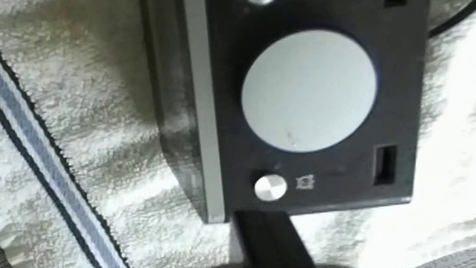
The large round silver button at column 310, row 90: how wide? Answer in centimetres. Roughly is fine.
4 centimetres
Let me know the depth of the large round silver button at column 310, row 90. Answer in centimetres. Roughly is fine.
19 centimetres
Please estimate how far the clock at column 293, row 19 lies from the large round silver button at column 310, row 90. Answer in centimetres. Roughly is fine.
2 centimetres
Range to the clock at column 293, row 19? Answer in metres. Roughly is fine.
0.18 metres
